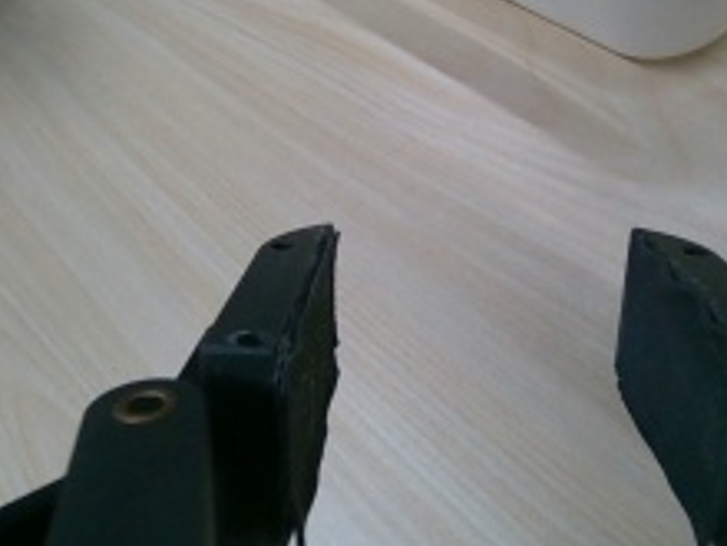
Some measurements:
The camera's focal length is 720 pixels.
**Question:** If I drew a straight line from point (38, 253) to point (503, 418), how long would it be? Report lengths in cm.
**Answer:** 18.0 cm

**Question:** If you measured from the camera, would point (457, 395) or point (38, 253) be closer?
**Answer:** point (457, 395)

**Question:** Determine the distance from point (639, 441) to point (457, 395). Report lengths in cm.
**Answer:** 4.3 cm

